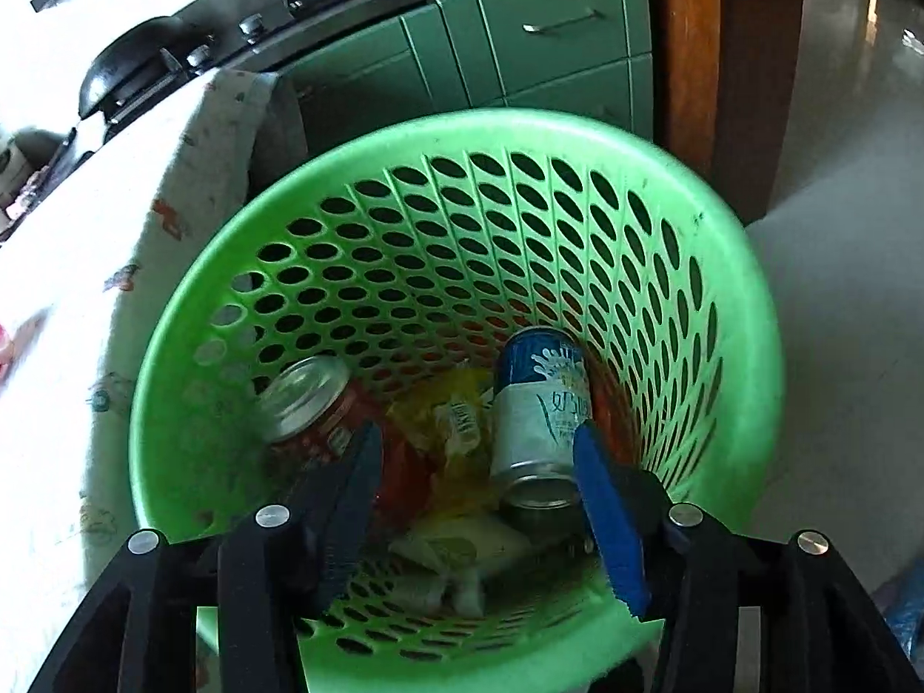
(1) If the red can at (x=312, y=411) should be pushed away from the blue can at (x=543, y=387), do the fingers go on its left or right side in the camera image?
Solution: right
(2) With the origin at the blue can at (x=543, y=387) and x increasing to the left in the image, is the red can at (x=312, y=411)'s x coordinate negative or positive?
Solution: positive
